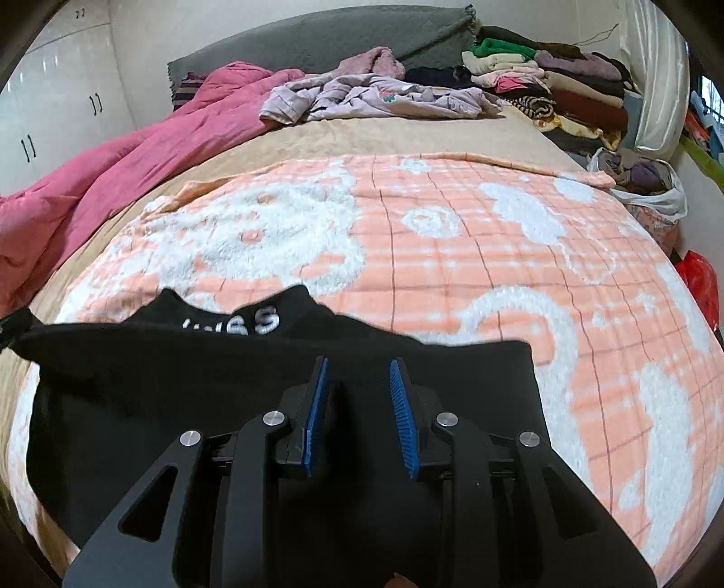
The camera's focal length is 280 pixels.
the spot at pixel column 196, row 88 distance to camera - 117 centimetres
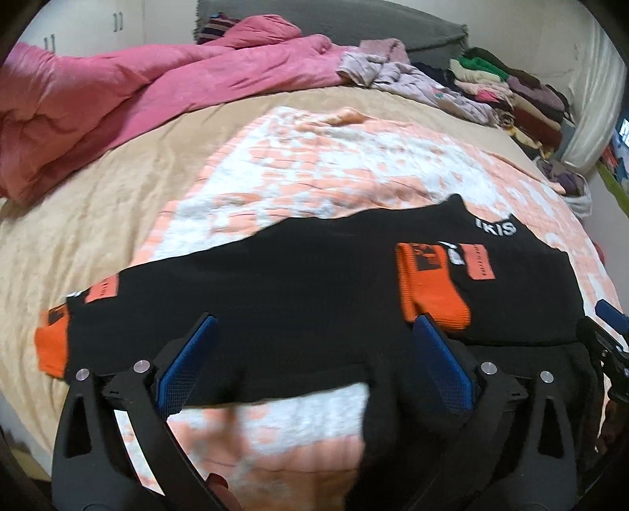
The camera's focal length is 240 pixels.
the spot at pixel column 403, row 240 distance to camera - 23 centimetres
